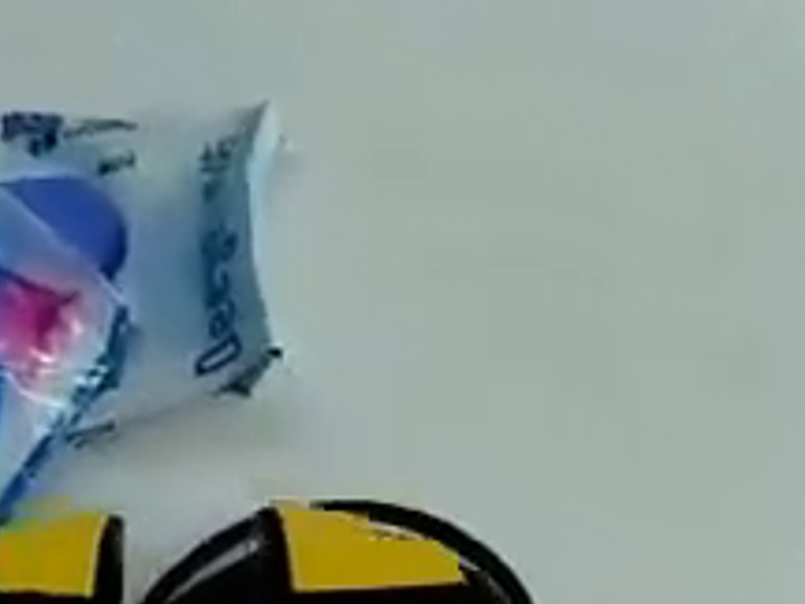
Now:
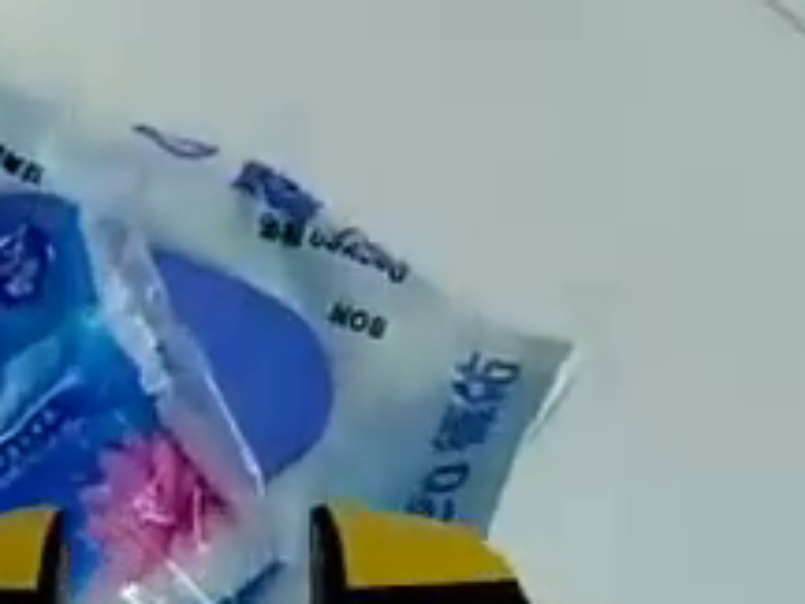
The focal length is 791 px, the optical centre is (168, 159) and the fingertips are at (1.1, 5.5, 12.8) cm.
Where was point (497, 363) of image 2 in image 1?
[223, 142]
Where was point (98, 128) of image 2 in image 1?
out of view
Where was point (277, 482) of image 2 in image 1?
[115, 279]
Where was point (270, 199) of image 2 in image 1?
[27, 131]
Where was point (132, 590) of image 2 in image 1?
[29, 392]
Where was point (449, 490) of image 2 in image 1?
[226, 259]
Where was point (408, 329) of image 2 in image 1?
[152, 152]
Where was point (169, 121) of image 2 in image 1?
out of view
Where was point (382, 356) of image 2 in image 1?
[142, 177]
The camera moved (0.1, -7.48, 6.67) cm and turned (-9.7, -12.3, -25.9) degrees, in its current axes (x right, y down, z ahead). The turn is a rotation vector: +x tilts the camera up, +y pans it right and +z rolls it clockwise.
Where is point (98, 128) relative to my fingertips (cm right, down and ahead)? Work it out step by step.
In image 1: out of view, so can't triangulate
Depth by eye ≈ 22.0 cm
Right of the camera = (x − centre x) × depth / focal length = (98 − 168) × 22.0 / 791 = -1.9 cm
Down from the camera = (y − centre y) × depth / focal length = (128 − 159) × 22.0 / 791 = -0.9 cm
From the fingertips = (right, down, depth) − fingertips = (-1.9, -0.9, 22.0) − (1.1, 5.5, 12.8) = (-3.0, -6.4, 9.2) cm
If I closed now, would that point be between the fingertips? no
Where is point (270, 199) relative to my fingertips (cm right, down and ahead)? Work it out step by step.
In image 1: (27, 131)
Lens distortion: small
Corrected for the turn = (27, 131) rotated by (9.7, 12.3, 25.9) degrees = (249, -22)
Shift in y = -22 − 199 = -221 px
Pixels from centre = -22 − 159 = -181 px
Depth = (focal length × move down − pixels from centre × move ahead) / shift = (791 × (-7.48) − (-181) × 6.67) / (-221) = (-5916.68 − (-1207.27)) / (-221) = -4709.41 / (-221) = 21.3 cm
Right of the camera = (x − centre x) × depth / focal length = (270 − 168) × 21.3 / 791 = 2.7 cm
Down from the camera = (y − centre y) × depth / focal length = (199 − 159) × 21.3 / 791 = 1.1 cm
From the fingertips = (right, down, depth) − fingertips = (2.7, 1.1, 21.3) − (1.1, 5.5, 12.8) = (1.6, -4.4, 8.5) cm
If I closed now, would that point be between the fingertips? no
